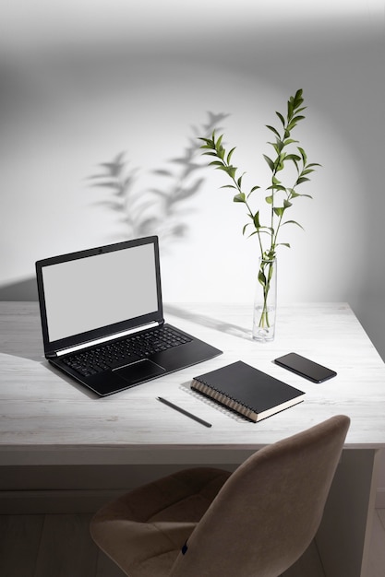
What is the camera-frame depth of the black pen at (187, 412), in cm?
154.8
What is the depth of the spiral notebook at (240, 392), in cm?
161.4
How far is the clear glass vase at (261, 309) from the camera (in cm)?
191.2
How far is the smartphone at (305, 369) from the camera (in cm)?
175.0
